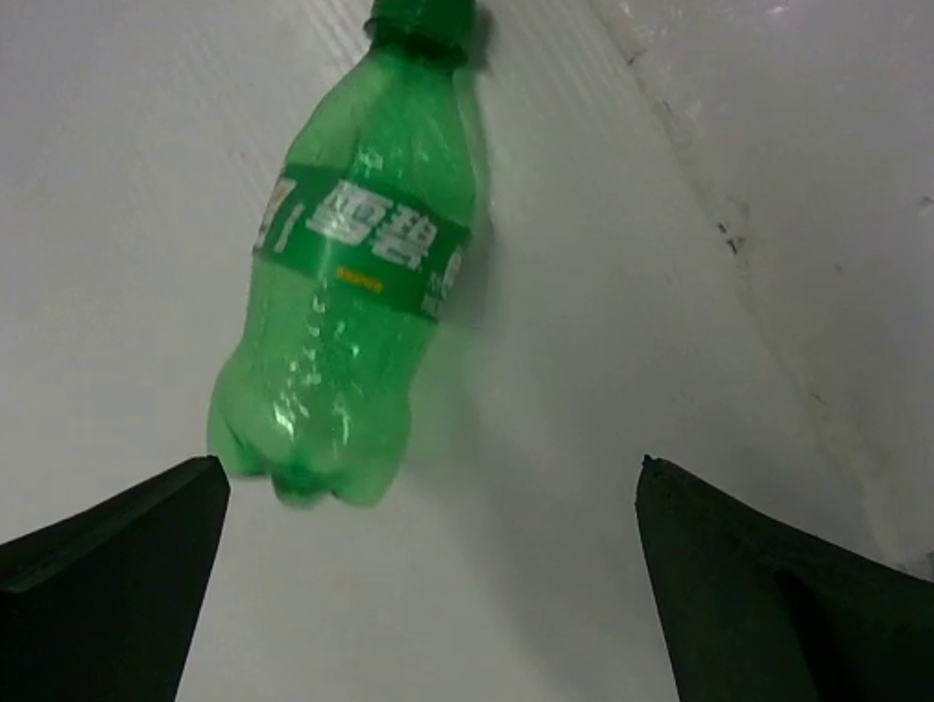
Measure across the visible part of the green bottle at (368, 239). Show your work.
Real size ≈ 5.7 cm
Edge pixels: (269, 207), (458, 268)
Size in pixels = √((458 - 269)² + (268 - 207)²) = 199 px
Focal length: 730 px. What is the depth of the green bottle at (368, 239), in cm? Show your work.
Distance = focal length · real size / size in pixels = 730 · 5.7 / 199 = 20.9 cm
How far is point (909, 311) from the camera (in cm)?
22.6
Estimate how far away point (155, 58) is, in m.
0.24
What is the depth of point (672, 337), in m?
0.24
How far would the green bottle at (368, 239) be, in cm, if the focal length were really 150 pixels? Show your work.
Distance = focal length · real size / size in pixels = 150 · 5.7 / 199 = 4.3 cm
